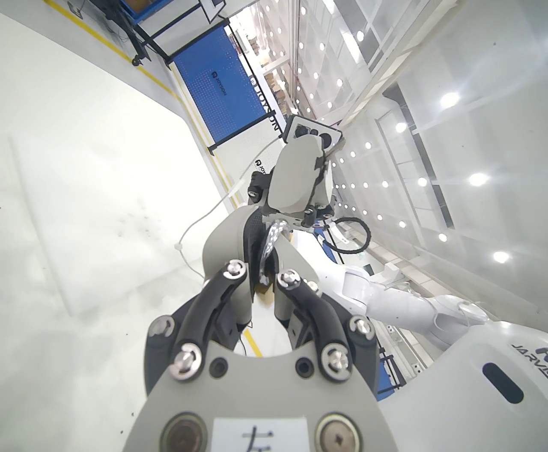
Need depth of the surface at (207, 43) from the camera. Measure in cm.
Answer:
291.0 centimeters
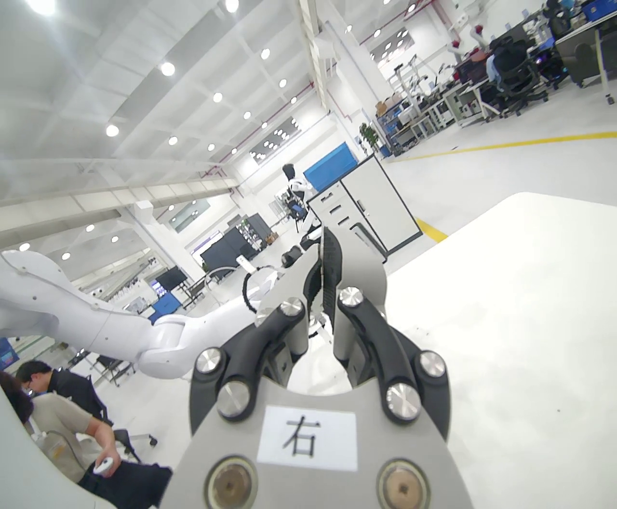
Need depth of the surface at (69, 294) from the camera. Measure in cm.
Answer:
41.9 centimeters
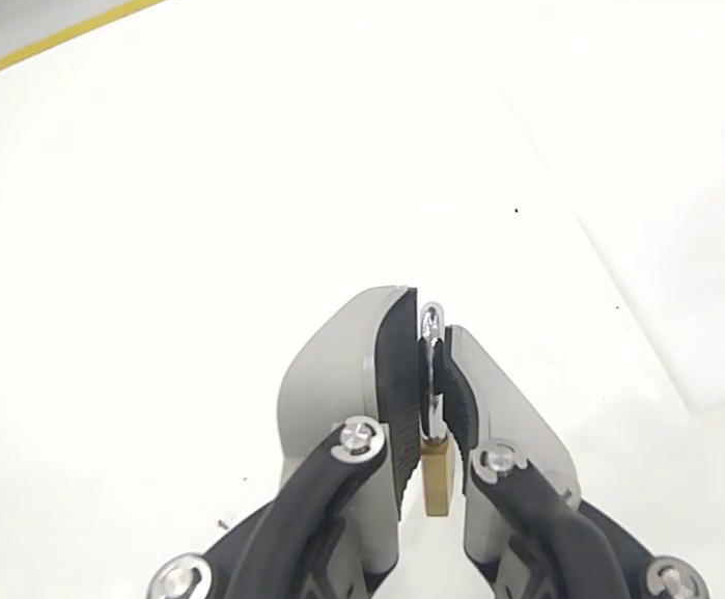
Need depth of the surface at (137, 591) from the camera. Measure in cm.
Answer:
18.8 centimeters
